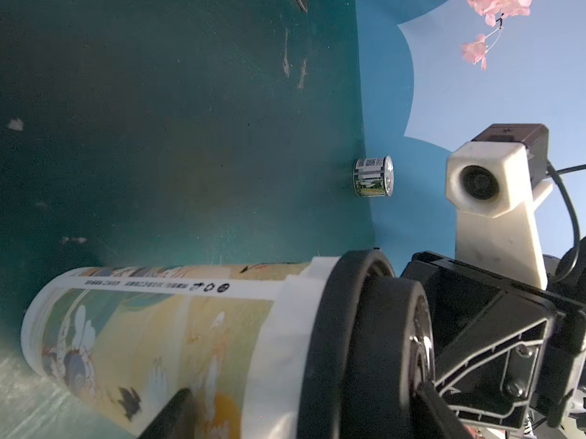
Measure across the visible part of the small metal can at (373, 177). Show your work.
Physical span ~ 6.3 cm
Endpoints: (372, 158), (374, 196)
Apparent span = sqrt((374 - 372)**2 + (196 - 158)**2) = 38 px
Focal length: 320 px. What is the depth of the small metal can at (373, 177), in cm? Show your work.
Depth = focal length * physical span / apparent span = 320 * 6.3 / 38 = 53.1 cm
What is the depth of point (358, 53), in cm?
57.5
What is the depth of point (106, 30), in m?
0.186
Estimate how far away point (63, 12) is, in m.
0.166
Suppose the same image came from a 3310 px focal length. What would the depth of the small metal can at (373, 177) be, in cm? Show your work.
Depth = focal length * physical span / apparent span = 3310 * 6.3 / 38 = 548.8 cm
